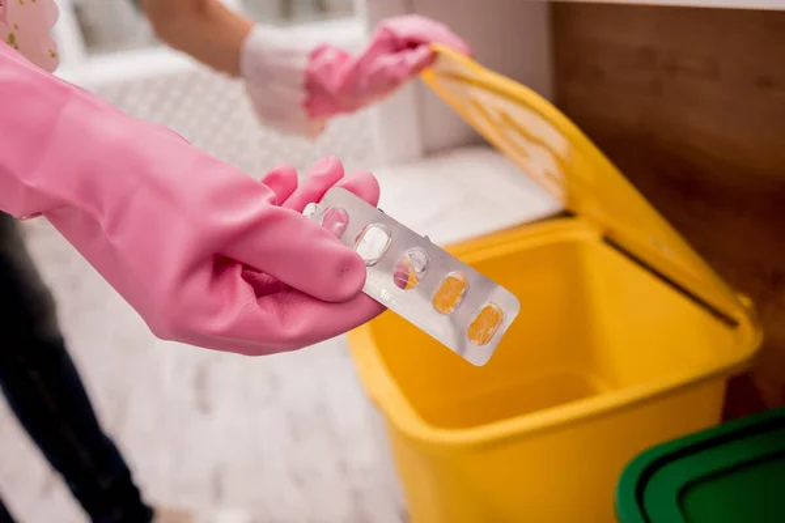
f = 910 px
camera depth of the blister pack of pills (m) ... 0.34
